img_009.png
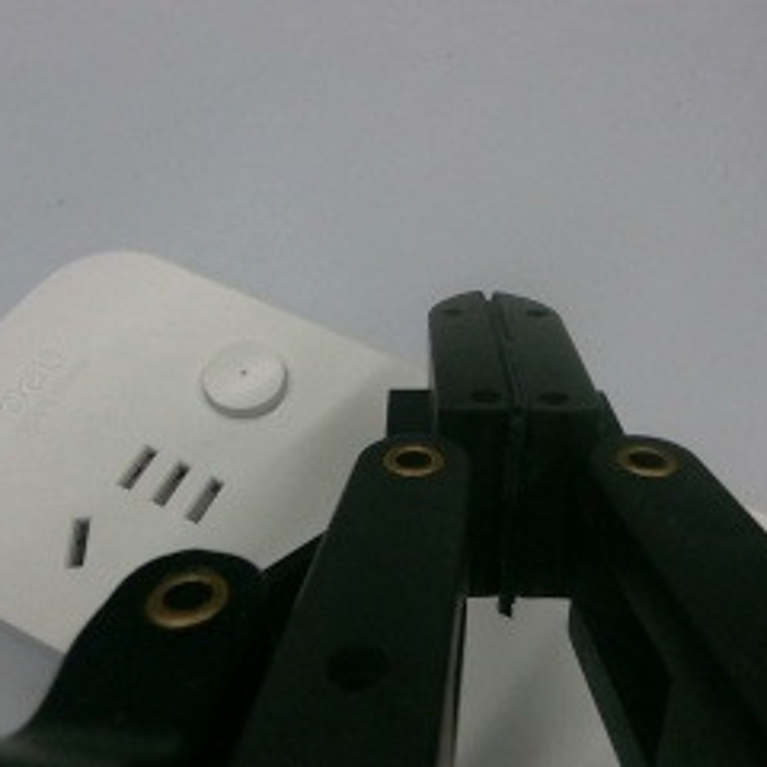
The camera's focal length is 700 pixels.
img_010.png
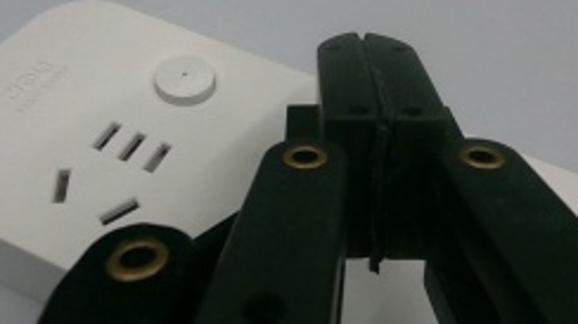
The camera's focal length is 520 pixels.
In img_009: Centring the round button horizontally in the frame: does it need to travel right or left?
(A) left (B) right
B
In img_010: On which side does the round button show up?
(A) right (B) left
B
